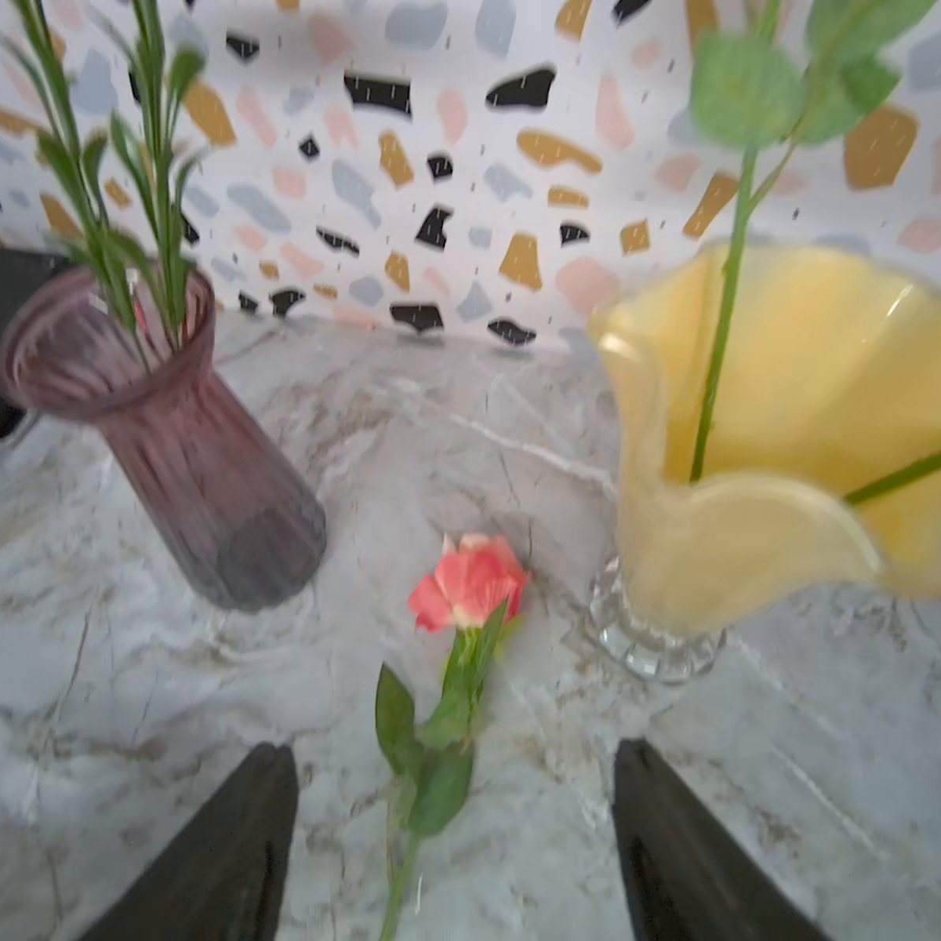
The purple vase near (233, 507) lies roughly 25.5 cm from the fingertips.
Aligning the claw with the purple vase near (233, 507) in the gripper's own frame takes 13.3 cm to the left and 7.1 cm down.
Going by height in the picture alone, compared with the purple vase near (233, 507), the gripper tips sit lower.
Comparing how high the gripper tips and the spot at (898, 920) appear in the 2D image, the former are higher.
